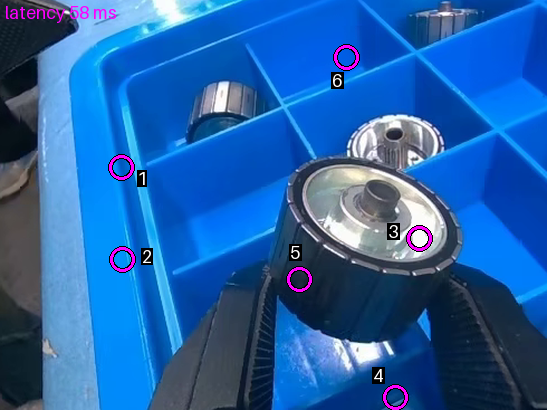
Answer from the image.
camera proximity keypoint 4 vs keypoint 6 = keypoint 4
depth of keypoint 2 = 11.9 cm
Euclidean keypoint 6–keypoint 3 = 15.1 cm
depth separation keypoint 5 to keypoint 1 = 6.3 cm
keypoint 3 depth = 8.3 cm
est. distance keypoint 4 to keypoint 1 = 10.9 cm
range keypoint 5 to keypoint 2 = 5.8 cm
